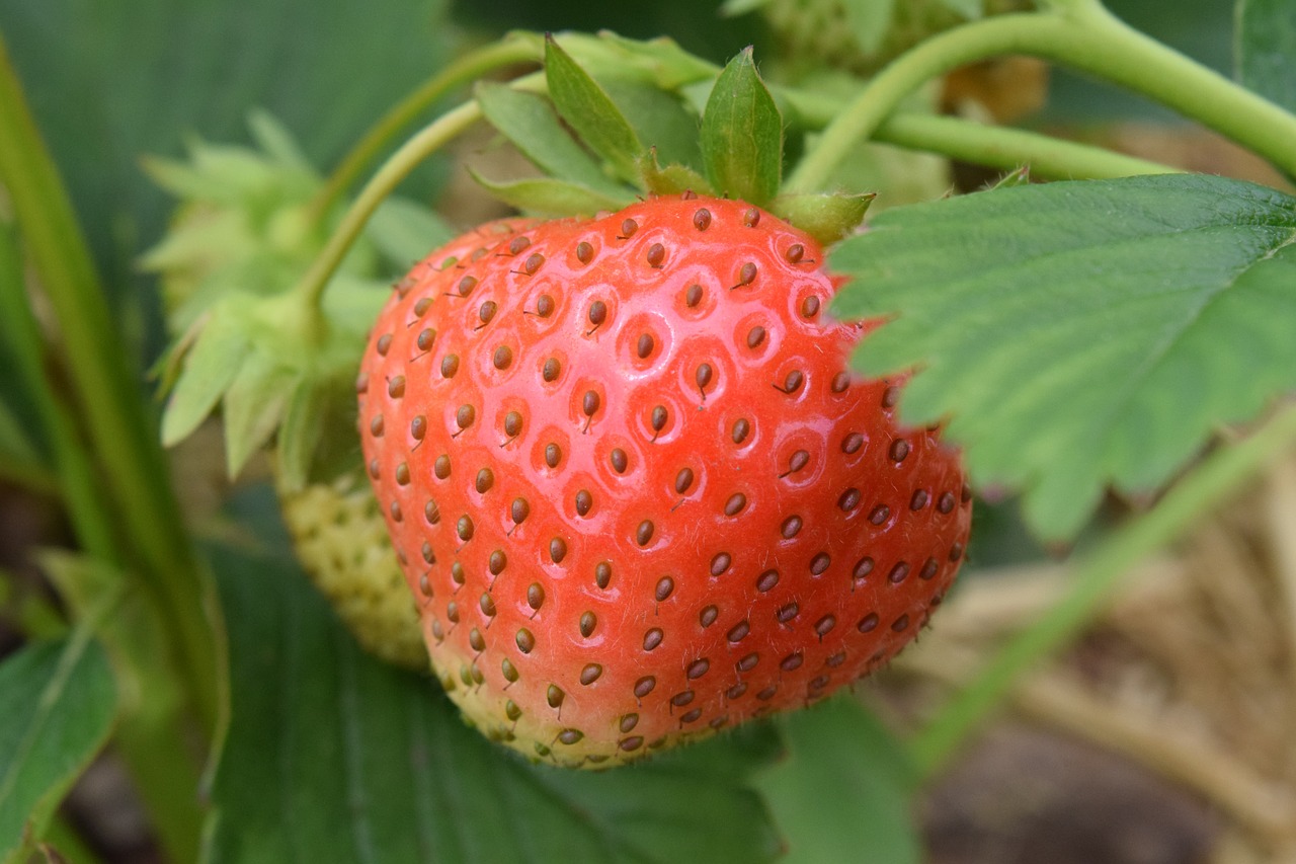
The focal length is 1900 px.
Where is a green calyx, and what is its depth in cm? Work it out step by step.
Pixel: (648, 135)
Edge pixels: (477, 100), (870, 198)
Apparent span = √((870 − 477)² + (198 − 100)²) = 405 px
Actual span ≈ 2.6 cm
Distance = focal length × actual span ÷ apparent span = 1900 × 2.6 ÷ 405 = 12.2 cm
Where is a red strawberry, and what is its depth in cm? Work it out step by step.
Pixel: (648, 481)
Edge pixels: (374, 331), (923, 622)
Apparent span = √((923 − 374)² + (622 − 331)²) = 621 px
Actual span ≈ 3.7 cm
Distance = focal length × actual span ÷ apparent span = 1900 × 3.7 ÷ 621 = 11.3 cm
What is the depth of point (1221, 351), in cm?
9.8
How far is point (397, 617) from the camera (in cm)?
15.0
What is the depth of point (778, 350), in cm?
11.1
